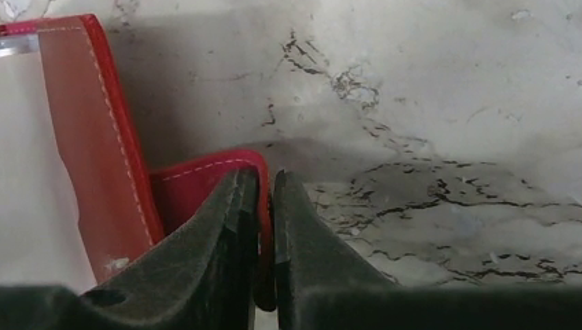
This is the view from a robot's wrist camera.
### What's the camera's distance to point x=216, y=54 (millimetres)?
About 167 millimetres.

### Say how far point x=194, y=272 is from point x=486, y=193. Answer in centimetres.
About 8.6 centimetres.

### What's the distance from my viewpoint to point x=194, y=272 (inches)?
About 3.3 inches.

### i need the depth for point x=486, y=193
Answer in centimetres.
About 14.5 centimetres.

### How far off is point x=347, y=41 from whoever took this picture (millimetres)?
About 148 millimetres.

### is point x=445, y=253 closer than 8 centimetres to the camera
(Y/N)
N.

